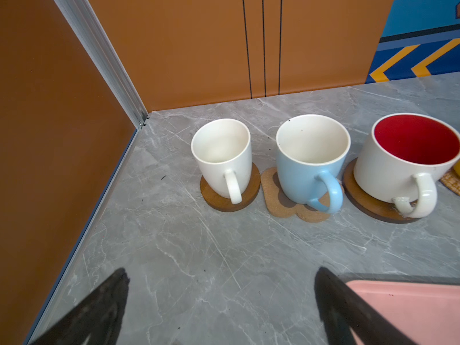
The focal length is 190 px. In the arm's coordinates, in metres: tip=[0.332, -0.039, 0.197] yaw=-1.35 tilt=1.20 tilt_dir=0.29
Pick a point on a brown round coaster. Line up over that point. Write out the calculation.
Brown round coaster: pixel (220, 203)
Where the gripper would land: (247, 323)
Gap right in the picture ≈ -0.029 m
Gap up in the picture ≈ 0.152 m
Picture right, in the arm's axes = (cos(yaw), sin(yaw)) = (cos(-1.35), sin(-1.35)) = (0.219, -0.976)
Picture up, in the arm's axes = (-sin(yaw), cos(yaw)) = (0.976, 0.219)
Move = gap right * picture right + gap up * picture up = -0.029 * (0.219, -0.976) + 0.152 * (0.976, 0.219) = (0.142, 0.062) m
Goal = tip + move = (0.332, -0.039) + (0.142, 0.062) = (0.474, 0.023) m
Length of the move = sqrt(0.142^2 + 0.062^2) = 0.155 m
Already lined up (within 0.02 m)? 0.155 >= 0.02, so no
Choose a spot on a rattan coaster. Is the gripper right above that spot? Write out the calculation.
Rattan coaster: pixel (283, 207)
Where the gripper would land: (247, 323)
Gap right in the picture ≈ 0.071 m
Gap up in the picture ≈ 0.133 m
Picture right, in the arm's axes = (cos(yaw), sin(yaw)) = (cos(-1.35), sin(-1.35)) = (0.219, -0.976)
Picture up, in the arm's axes = (-sin(yaw), cos(yaw)) = (0.976, 0.219)
Move = gap right * picture right + gap up * picture up = 0.071 * (0.219, -0.976) + 0.133 * (0.976, 0.219) = (0.145, -0.040) m
Goal = tip + move = (0.332, -0.039) + (0.145, -0.040) = (0.477, -0.079) m
Length of the move = sqrt(0.145^2 + (-0.040)^2) = 0.150 m
Lined up (within 0.02 m)? 0.150 >= 0.02, so no
